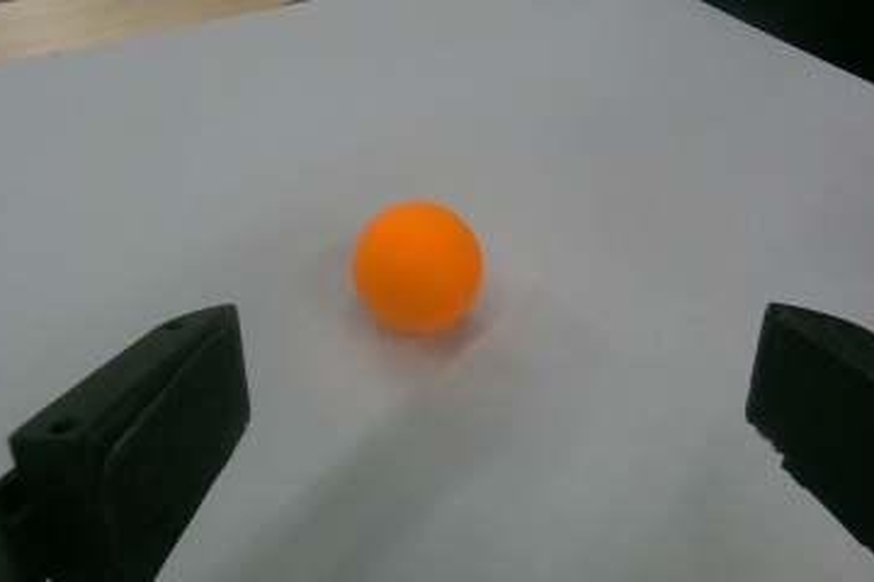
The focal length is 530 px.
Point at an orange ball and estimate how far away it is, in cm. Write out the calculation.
Position in the image: (416, 263)
Edge pixels: (417, 202), (417, 331)
Size in pixels = 331 − 202 = 129 px
Physical size ≈ 3.8 cm
Distance from the camera = focal length × physical size / size in pixels = 530 × 3.8 / 129 = 15.6 cm
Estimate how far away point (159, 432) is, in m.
0.065
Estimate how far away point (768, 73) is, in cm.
33.1
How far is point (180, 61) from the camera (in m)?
0.245
